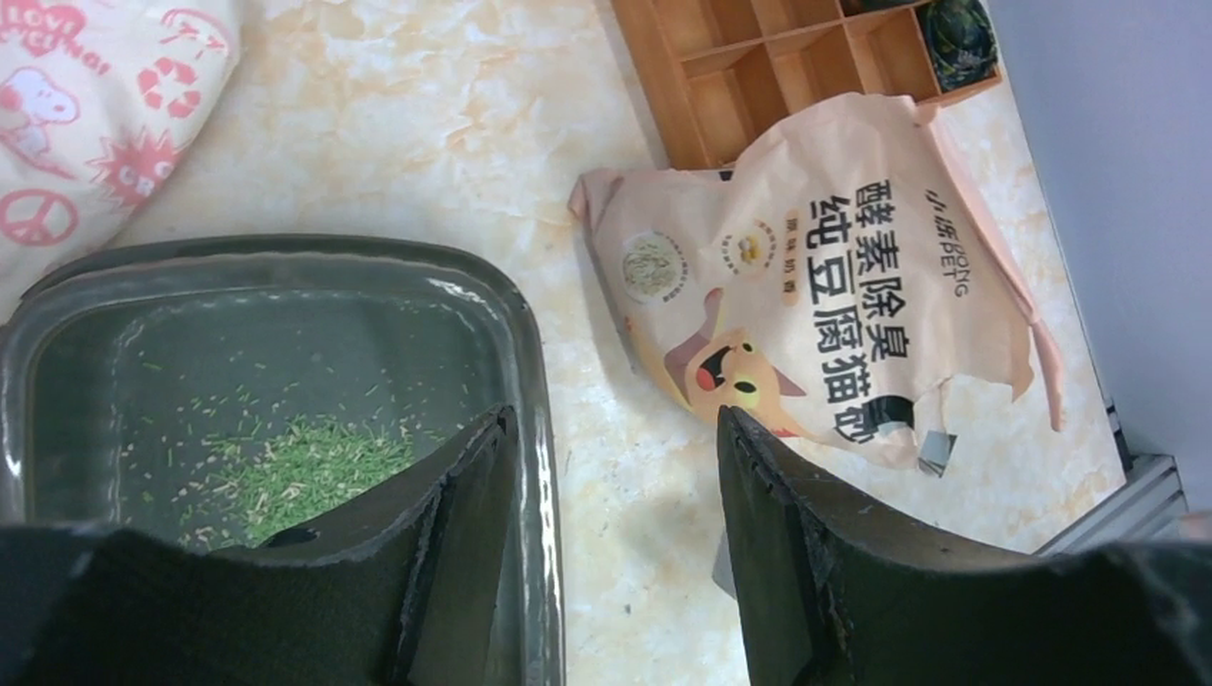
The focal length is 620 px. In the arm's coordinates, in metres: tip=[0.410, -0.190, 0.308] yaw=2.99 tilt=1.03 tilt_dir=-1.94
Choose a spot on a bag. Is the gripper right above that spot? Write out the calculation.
Bag: pixel (813, 286)
Going straight down, the gripper lands at: (470, 421)
Gap right in the image ≈ 0.167 m
Gap up in the image ≈ 0.075 m
Image right, in the arm's axes = (cos(yaw), sin(yaw)) = (cos(2.99), sin(2.99)) = (-0.989, 0.151)
Image up, in the arm's axes = (-sin(yaw), cos(yaw)) = (-0.151, -0.989)
Move = gap right · image right + gap up · image up = 0.167 · (-0.989, 0.151) + 0.075 · (-0.151, -0.989) = (-0.176, -0.049) m
Target = tip + move = (0.410, -0.190) + (-0.176, -0.049) = (0.234, -0.239) m
Length of the move = √((-0.176)² + (-0.049)²) = 0.183 m
Lined up (within 0.02 m)? 0.183 ≥ 0.02, so no
